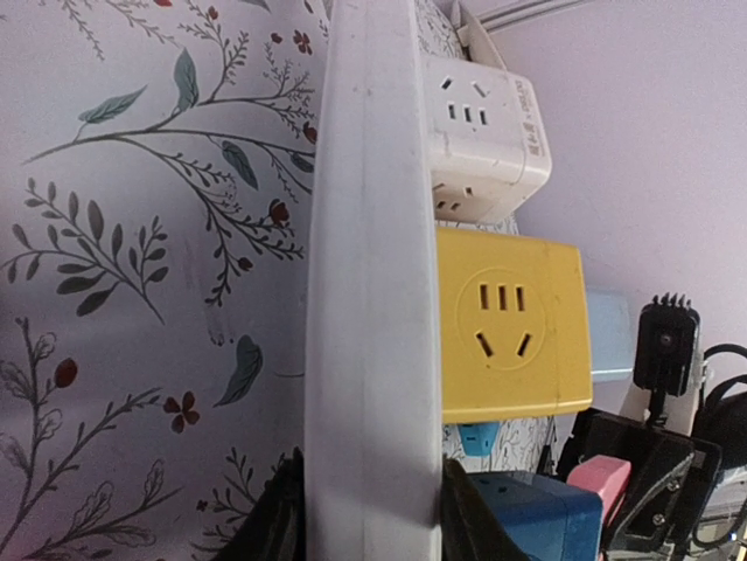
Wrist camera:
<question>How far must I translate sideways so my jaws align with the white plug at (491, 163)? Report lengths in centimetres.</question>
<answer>right by 4.3</answer>
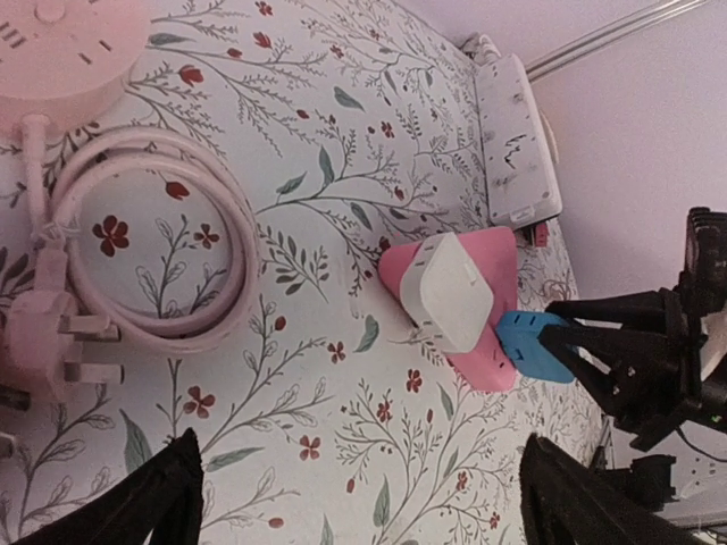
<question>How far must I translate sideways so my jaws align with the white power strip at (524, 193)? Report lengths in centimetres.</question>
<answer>right by 17.2</answer>
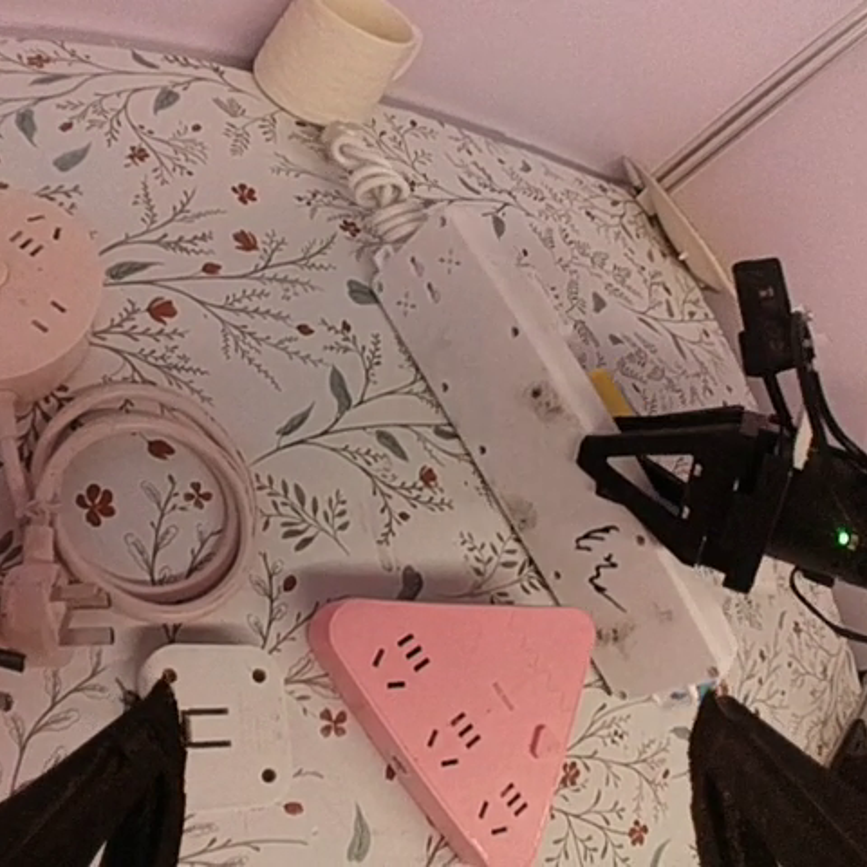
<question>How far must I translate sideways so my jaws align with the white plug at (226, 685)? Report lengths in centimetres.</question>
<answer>left by 8.0</answer>
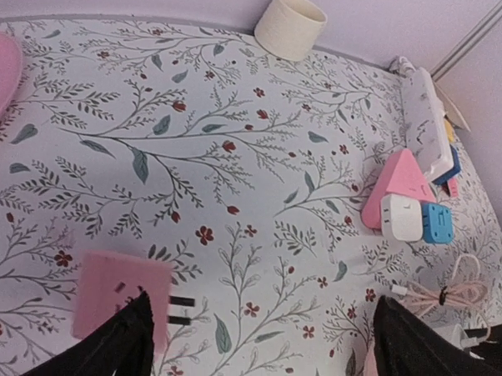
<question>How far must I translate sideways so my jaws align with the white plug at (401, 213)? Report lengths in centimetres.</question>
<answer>right by 16.1</answer>
